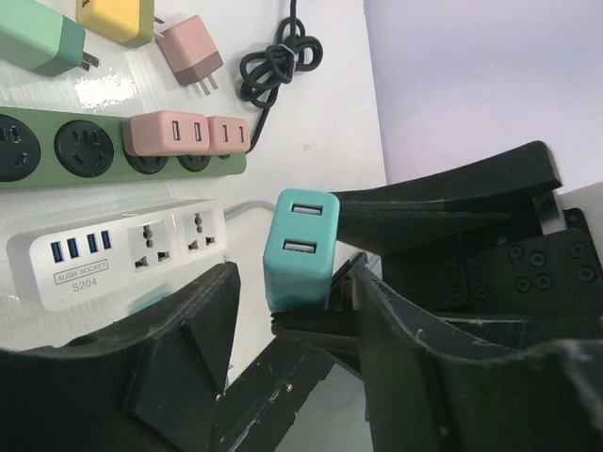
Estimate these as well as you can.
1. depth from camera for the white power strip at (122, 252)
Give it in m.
0.259 meters
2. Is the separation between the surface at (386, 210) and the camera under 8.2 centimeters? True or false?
false
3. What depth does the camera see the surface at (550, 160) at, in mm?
149 millimeters
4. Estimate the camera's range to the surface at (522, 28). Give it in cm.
59.0 centimeters
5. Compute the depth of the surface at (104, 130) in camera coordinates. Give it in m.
0.245 meters
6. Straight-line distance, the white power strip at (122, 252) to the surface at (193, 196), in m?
0.104 meters
